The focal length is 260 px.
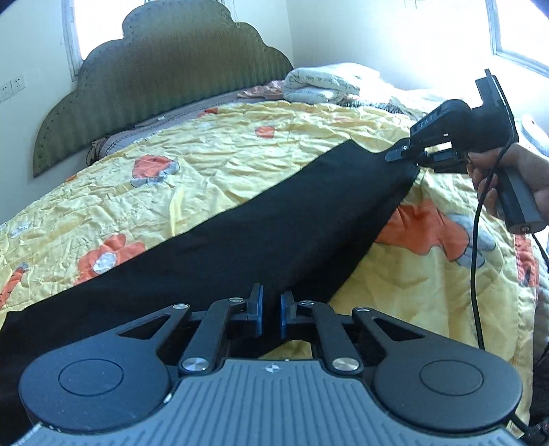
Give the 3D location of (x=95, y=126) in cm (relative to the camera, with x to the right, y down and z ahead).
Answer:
(-95.1, -55.9, 106.0)

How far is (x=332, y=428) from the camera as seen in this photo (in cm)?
3.9

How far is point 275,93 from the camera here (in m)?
1.111

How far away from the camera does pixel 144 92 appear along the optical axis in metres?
1.195

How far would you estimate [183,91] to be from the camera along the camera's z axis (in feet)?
4.518

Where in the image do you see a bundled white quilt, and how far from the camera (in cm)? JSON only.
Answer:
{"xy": [322, 84], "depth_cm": 88.4}

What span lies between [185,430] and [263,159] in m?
0.401

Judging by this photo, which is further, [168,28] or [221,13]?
[221,13]

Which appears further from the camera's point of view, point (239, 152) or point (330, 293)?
point (239, 152)

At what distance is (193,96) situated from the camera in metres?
1.445

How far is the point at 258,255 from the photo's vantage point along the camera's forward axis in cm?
22.3

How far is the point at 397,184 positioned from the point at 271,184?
0.163 meters

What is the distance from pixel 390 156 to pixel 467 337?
0.255m

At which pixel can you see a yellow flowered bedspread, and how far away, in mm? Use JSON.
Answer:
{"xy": [219, 161], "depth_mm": 431}

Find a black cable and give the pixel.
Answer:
(475,247)

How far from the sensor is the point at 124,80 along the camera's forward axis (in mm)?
1071

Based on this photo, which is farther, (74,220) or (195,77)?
(195,77)

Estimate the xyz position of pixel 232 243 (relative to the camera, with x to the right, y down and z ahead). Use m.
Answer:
(-0.037, 0.013, 0.241)

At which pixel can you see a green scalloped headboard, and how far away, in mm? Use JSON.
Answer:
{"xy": [161, 79], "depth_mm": 1233}

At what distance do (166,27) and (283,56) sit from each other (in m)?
1.085

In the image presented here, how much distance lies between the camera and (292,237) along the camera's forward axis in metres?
0.237
